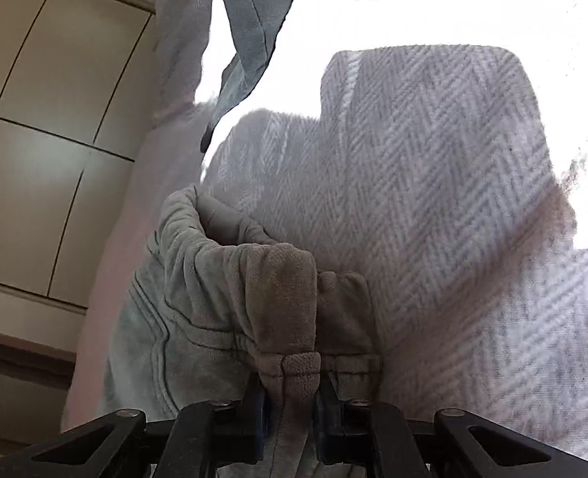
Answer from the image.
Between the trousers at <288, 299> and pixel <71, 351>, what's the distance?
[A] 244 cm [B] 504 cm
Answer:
A
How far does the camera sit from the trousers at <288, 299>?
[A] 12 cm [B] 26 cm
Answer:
A
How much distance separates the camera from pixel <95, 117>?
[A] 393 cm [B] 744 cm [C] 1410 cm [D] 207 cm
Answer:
D
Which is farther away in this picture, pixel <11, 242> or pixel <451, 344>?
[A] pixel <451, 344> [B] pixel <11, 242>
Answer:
B
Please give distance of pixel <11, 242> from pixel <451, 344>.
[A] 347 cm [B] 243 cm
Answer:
B
